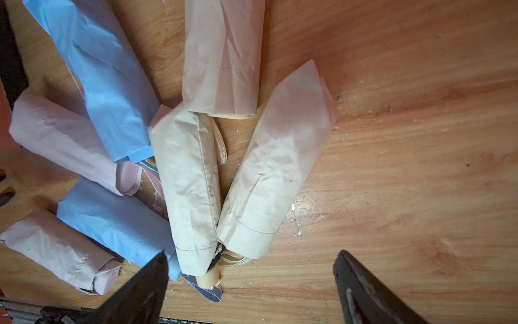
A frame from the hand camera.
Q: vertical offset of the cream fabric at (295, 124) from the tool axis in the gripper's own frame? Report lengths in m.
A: The gripper should go 0.05 m up.
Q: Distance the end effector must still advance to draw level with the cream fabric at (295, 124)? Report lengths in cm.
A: 6 cm along the approach axis.
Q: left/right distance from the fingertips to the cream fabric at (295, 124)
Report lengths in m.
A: From here, 0.03 m right.
